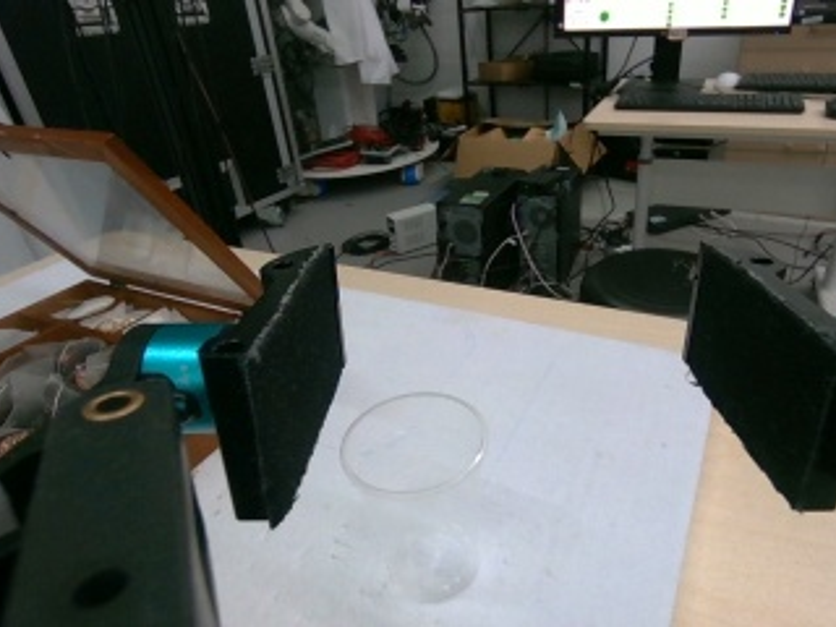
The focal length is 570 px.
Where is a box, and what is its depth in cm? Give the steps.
Location: (495, 147)
Endpoints: (457, 151), (601, 148)
Size in pixels = sqrt((601 - 457)^2 + (151 - 148)^2) = 144 px
Actual size: about 70.5 cm
Depth = focal length * actual size / size in pixels = 570 * 70.5 / 144 = 279.1 cm
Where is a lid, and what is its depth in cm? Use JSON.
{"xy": [64, 178], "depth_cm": 37.2}
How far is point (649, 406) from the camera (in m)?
0.419
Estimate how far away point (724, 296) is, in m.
0.099
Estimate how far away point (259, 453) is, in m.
0.076
